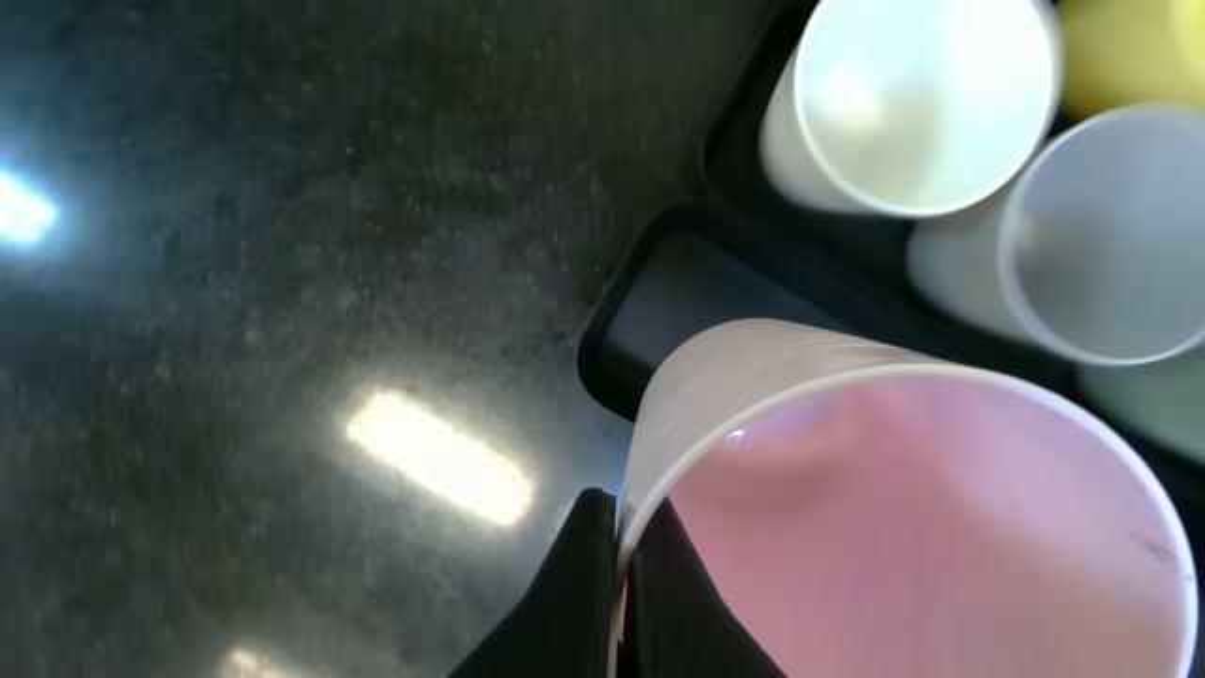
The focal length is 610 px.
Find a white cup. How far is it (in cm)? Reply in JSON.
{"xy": [1064, 264], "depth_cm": 18.8}
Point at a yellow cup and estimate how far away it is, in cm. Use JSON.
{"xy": [1132, 38], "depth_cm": 19.5}
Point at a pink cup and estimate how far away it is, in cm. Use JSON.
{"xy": [931, 520], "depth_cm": 13.2}
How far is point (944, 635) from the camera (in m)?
0.121
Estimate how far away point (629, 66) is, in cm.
26.0
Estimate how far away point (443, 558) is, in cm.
27.4
